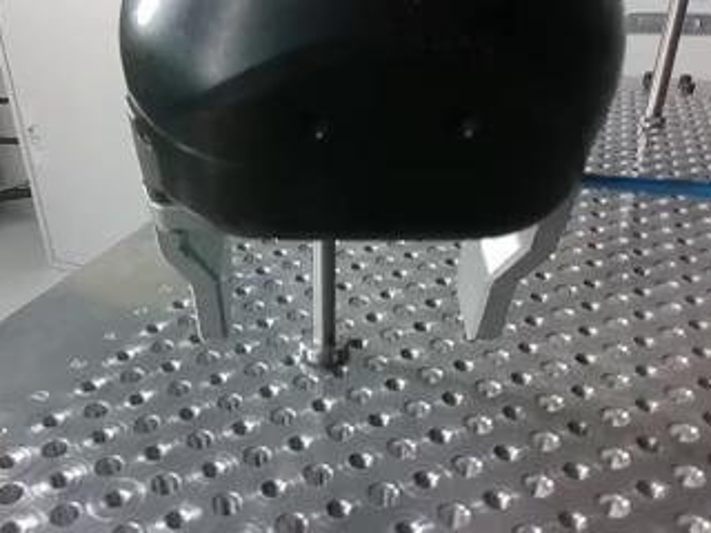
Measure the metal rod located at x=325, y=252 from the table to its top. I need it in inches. 1.8 inches
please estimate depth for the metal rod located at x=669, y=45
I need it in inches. 18.4 inches
